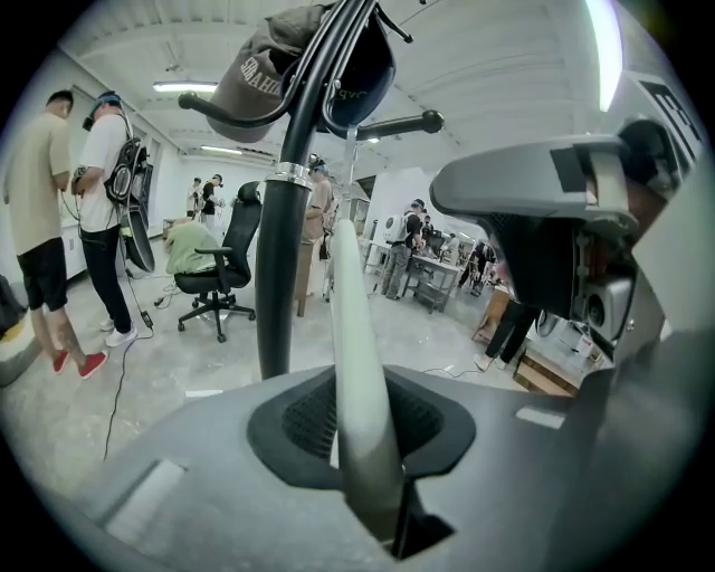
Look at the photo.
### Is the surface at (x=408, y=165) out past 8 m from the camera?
no

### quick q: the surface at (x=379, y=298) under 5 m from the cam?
yes

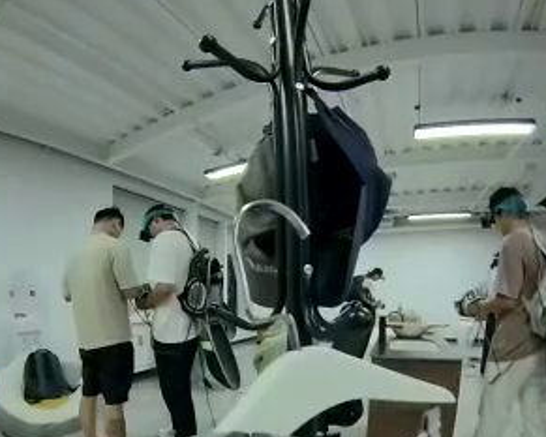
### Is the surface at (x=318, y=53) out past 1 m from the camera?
yes

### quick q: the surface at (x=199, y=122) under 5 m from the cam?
yes

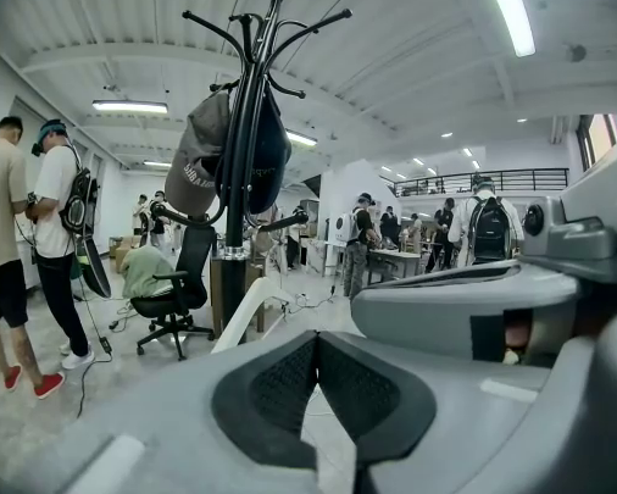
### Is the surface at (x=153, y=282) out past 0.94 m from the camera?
yes

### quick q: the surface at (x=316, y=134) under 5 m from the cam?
yes

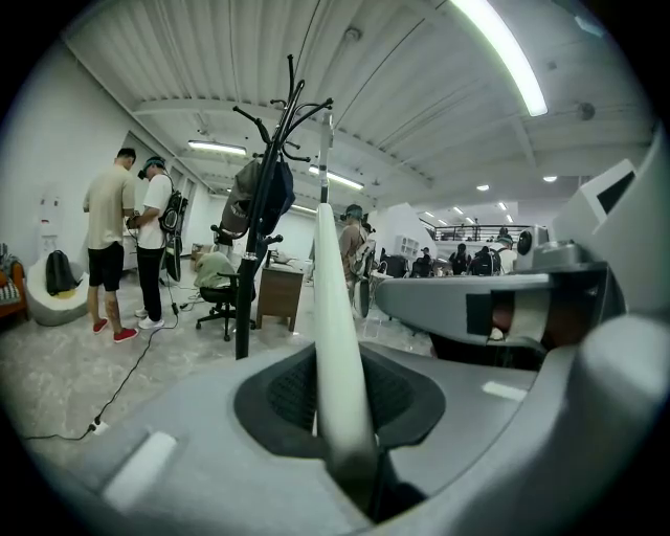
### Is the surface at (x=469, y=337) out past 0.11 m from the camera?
no

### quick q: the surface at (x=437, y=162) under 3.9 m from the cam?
yes

